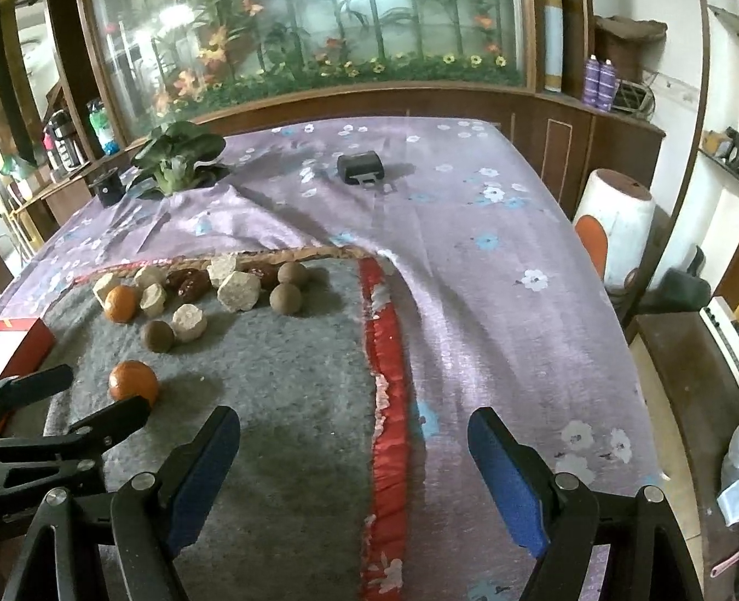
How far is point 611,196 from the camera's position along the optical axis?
33.52 inches

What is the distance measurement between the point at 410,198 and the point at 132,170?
28.53 inches

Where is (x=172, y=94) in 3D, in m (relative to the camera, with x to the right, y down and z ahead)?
(-0.827, -0.917, 1.080)

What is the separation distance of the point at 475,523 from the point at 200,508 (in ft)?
0.384

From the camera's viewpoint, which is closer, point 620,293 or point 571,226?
point 571,226

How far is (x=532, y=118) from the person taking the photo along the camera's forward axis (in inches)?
43.10

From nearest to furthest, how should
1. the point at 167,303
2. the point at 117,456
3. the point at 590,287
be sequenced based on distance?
the point at 117,456, the point at 590,287, the point at 167,303

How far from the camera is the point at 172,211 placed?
39.0cm

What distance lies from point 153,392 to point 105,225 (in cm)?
43.6

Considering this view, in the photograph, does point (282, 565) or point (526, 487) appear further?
point (282, 565)

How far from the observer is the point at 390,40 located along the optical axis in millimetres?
1025

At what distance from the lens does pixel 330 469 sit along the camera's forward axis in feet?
0.485

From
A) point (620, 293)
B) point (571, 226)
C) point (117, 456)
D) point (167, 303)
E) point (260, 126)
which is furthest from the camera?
point (260, 126)

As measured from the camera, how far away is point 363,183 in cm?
37.6

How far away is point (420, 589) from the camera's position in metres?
0.102

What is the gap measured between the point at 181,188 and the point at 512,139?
1.248m

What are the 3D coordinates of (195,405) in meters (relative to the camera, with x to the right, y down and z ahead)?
(-0.106, 0.063, 0.179)

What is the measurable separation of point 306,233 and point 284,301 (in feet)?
0.355

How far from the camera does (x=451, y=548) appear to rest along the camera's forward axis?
115mm

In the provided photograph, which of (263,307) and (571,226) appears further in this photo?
(571,226)

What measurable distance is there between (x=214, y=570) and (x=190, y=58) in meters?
1.574

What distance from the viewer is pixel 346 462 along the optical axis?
150mm

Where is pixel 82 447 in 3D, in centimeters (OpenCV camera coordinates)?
(-11.5, 5.8, 8.9)
